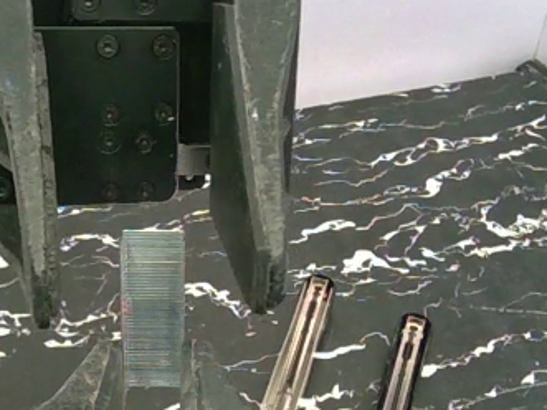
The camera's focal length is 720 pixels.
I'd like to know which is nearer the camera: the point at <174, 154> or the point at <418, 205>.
The point at <174, 154>.

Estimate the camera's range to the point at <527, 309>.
Roughly 61.4 cm.

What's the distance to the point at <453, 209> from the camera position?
Roughly 71.5 cm.

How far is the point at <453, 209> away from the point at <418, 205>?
Roughly 3.2 cm.

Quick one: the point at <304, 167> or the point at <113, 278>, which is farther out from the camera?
The point at <304, 167>.

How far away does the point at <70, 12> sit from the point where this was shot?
Roughly 18.4 cm.

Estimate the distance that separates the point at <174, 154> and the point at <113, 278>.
Roughly 43.8 cm.

